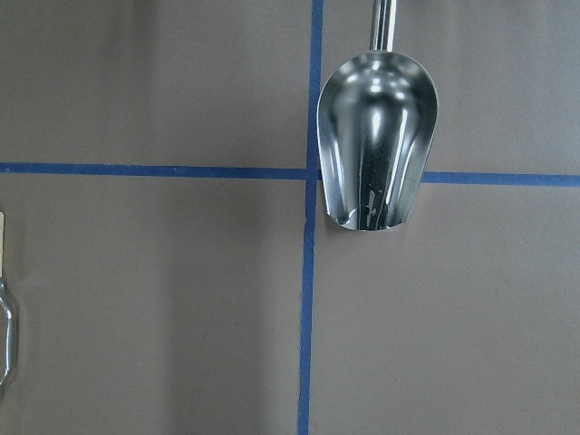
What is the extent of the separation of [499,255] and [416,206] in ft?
0.275

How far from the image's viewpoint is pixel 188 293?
0.384 metres

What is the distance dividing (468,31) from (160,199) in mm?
316

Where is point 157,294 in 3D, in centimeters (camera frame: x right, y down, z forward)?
(-12.3, 7.3, 38.5)

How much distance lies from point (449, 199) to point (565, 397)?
7.82 inches

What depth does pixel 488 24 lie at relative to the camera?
1.217ft

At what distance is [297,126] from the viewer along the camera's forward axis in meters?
0.381

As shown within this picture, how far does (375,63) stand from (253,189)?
0.488 ft

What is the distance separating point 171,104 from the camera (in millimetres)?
388

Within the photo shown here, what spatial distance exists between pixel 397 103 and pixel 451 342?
21.1 cm

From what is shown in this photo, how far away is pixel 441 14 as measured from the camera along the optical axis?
0.374 meters

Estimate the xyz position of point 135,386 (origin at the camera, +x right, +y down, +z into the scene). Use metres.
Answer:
(-0.143, 0.157, 0.385)

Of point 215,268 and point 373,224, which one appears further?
point 215,268

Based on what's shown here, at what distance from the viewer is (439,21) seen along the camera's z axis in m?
0.374

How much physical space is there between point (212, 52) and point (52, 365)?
32.8cm

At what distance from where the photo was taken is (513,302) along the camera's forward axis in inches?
14.43

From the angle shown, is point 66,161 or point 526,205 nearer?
point 526,205

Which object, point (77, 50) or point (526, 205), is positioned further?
point (77, 50)

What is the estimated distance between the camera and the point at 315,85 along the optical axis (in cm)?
38.0

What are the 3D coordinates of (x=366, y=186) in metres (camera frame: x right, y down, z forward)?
(0.063, -0.025, 0.350)

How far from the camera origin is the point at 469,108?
371 mm
